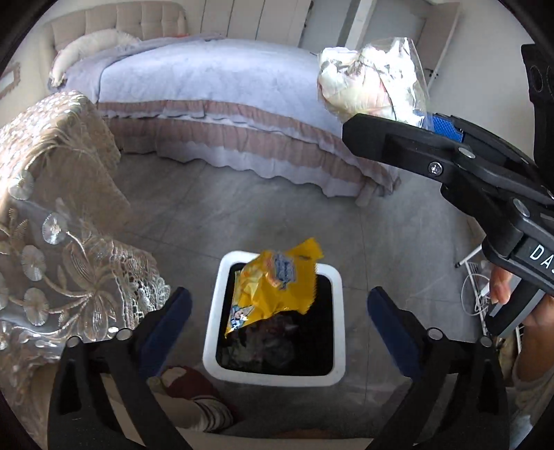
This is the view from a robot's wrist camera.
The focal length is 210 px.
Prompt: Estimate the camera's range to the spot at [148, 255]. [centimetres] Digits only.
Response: 24.4

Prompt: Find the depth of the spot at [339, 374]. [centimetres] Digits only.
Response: 25.3

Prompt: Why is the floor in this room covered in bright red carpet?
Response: It isn't; the floor is grey.

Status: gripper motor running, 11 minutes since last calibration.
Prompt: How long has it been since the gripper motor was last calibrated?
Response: 11 minutes

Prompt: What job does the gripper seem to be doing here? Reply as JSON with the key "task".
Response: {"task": "putting crumpled wrappers into a bin"}

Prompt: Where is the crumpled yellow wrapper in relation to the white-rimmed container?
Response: The yellow wrapper is in or just above the opening of the white-rimmed container.

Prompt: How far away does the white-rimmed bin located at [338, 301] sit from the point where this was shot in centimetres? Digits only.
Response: 33.1

